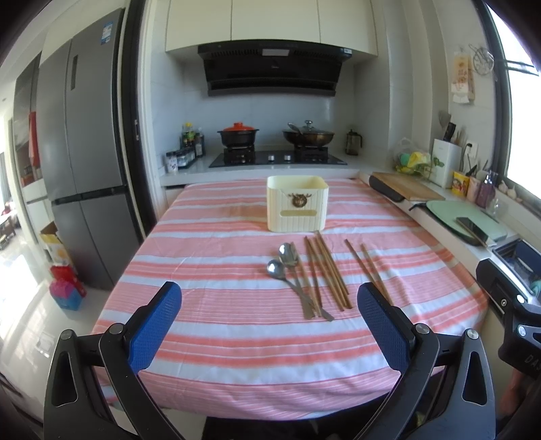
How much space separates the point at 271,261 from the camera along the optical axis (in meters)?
0.423

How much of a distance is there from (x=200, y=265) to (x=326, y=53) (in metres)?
1.275

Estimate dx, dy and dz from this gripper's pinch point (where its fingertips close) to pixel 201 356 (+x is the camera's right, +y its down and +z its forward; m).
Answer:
(-0.100, 0.161, 0.122)

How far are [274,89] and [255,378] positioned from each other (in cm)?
147.4

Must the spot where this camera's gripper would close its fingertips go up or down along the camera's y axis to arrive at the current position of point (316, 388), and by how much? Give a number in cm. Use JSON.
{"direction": "down", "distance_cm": 18.7}

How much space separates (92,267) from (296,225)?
1511 mm

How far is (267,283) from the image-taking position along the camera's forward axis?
402 mm

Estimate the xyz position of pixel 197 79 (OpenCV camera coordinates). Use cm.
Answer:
(-51.4, -104.0, 117.1)

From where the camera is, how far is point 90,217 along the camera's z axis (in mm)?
934

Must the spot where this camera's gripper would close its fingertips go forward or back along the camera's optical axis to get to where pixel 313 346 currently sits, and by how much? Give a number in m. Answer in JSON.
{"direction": "forward", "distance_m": 0.139}

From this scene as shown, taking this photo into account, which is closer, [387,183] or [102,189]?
[387,183]

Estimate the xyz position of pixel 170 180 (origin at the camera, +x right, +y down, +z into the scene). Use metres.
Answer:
(-0.494, -0.218, 0.952)

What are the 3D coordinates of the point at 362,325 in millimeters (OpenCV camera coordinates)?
(157, 169, 295)

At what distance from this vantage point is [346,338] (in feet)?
0.904

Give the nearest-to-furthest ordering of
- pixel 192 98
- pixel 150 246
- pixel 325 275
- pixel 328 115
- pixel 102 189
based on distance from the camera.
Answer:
1. pixel 325 275
2. pixel 150 246
3. pixel 102 189
4. pixel 192 98
5. pixel 328 115

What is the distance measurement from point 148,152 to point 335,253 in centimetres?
89.0

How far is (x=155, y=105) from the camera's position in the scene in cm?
80.4

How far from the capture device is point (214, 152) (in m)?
1.443

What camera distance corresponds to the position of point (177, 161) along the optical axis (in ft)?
3.331

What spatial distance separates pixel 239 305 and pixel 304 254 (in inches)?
7.99

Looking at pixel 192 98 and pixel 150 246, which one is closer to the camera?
pixel 150 246

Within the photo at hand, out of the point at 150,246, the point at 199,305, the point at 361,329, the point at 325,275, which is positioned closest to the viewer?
the point at 361,329

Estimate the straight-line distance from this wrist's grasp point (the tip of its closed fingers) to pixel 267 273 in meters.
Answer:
0.303

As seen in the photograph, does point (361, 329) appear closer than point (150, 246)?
Yes

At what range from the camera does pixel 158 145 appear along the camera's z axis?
909mm

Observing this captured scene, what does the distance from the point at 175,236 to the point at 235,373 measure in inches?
16.79

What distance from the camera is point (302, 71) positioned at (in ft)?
3.523
